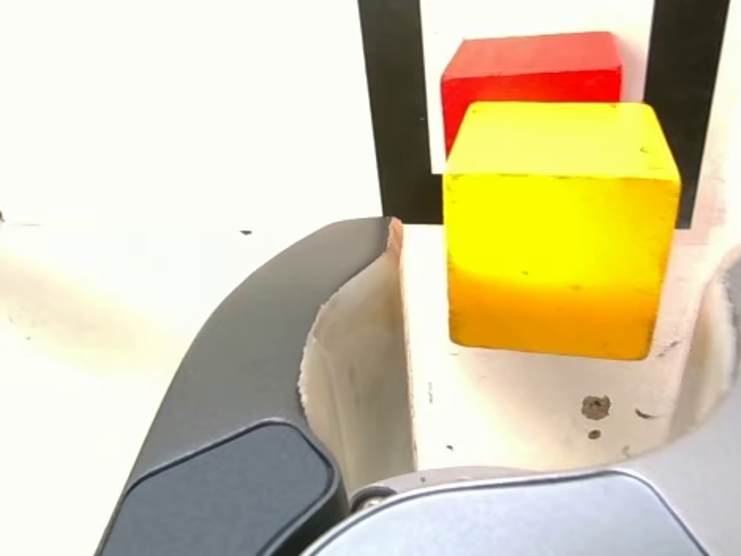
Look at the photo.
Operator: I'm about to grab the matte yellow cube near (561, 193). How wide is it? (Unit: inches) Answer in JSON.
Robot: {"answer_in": 1.5}
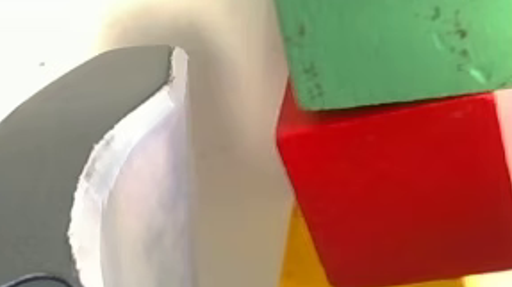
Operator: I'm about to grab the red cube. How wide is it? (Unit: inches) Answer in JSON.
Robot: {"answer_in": 1.5}
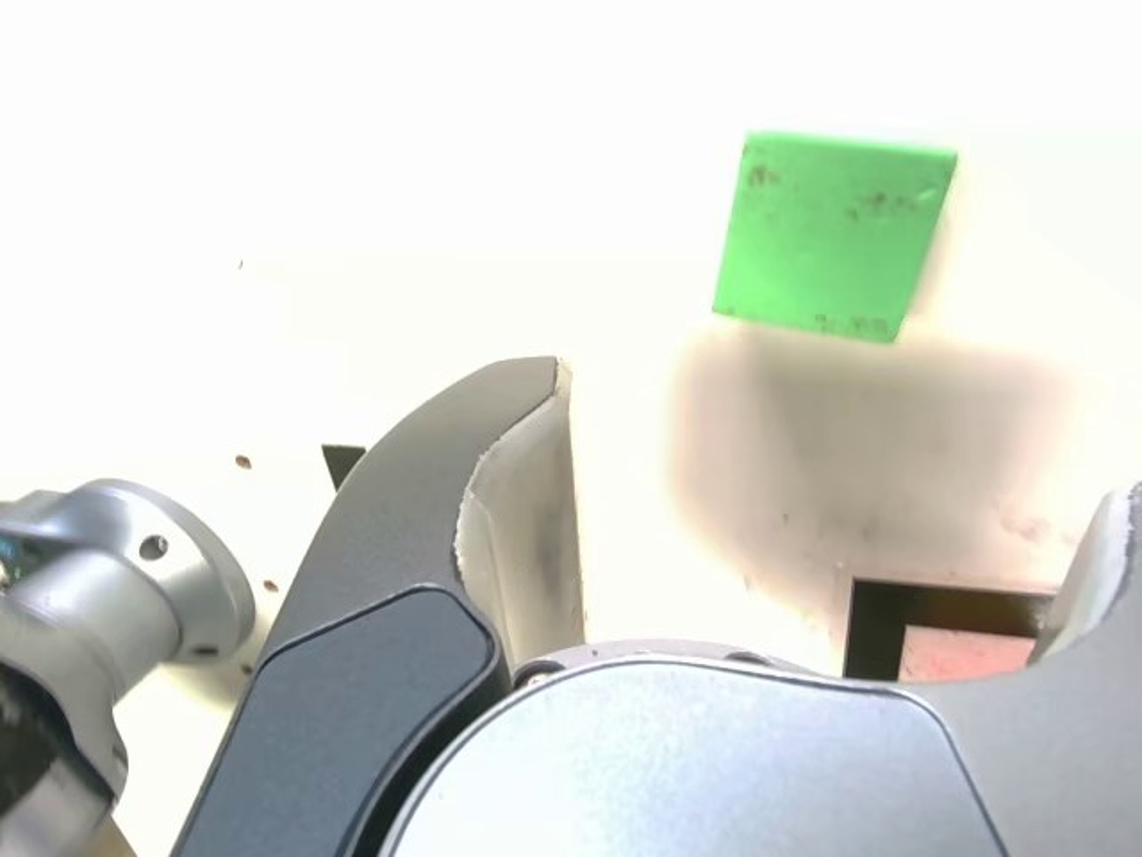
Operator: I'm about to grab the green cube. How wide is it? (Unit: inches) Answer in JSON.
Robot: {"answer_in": 1.6}
